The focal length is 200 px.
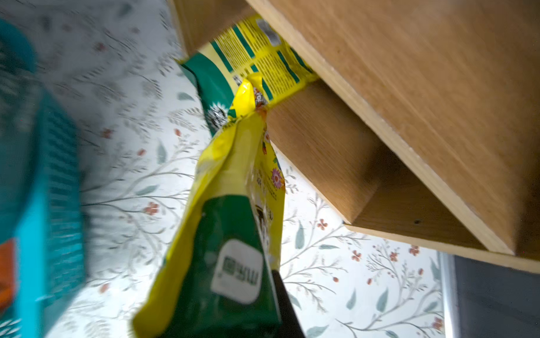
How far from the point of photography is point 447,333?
11.67 inches

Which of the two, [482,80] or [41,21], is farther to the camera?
[41,21]

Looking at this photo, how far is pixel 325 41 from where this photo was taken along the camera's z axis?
0.114m

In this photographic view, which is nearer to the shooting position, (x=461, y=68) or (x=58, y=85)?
(x=461, y=68)

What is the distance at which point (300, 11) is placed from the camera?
0.114 metres

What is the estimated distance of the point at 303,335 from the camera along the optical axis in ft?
0.202

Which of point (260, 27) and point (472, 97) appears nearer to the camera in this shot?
point (472, 97)

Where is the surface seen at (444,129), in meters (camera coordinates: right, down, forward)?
(0.104, -0.022, 0.122)

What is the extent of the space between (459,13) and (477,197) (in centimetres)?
11.5

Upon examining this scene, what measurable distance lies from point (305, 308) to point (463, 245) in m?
0.188

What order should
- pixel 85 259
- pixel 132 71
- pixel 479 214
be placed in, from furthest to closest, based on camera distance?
pixel 132 71 > pixel 85 259 > pixel 479 214

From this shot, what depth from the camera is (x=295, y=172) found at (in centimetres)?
28.1

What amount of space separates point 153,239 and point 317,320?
22.8 centimetres

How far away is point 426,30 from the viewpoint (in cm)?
13.1

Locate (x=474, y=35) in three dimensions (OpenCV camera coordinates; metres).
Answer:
(0.138, -0.084, 0.139)

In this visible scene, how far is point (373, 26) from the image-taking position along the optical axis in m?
0.122

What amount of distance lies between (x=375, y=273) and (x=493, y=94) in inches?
9.33

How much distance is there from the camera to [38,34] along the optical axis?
9.22 inches

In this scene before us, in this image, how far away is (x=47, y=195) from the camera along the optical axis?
13.7 centimetres

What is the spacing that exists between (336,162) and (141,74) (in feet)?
0.931

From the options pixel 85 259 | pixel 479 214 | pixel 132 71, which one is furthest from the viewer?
pixel 132 71

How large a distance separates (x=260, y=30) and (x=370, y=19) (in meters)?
0.166

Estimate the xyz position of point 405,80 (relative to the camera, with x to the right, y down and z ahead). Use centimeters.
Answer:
(8.1, -5.0, 12.2)
